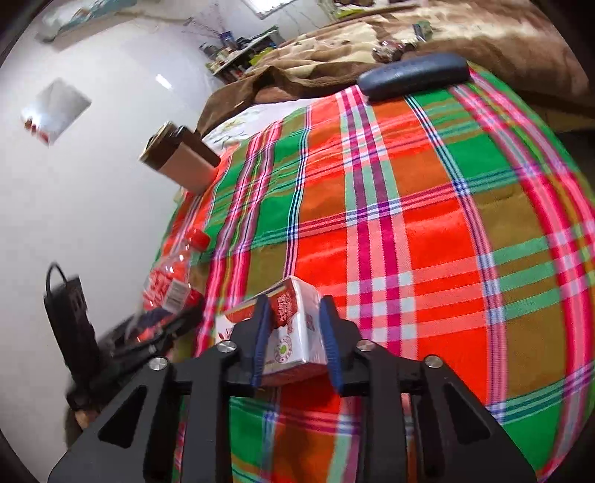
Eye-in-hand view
Between the point at (274, 215) and the point at (144, 201), the nearer to the camera turns out to be the point at (274, 215).
In camera coordinates, the point at (276, 336) has a depth of 4 inches.
Between the point at (211, 324) and the point at (405, 366), the one that lies farther from the camera is the point at (211, 324).
Relative to the camera, the point at (411, 218) sits at a depth of 5 inches.
The point at (451, 310) lies at roughly 3 inches from the camera.
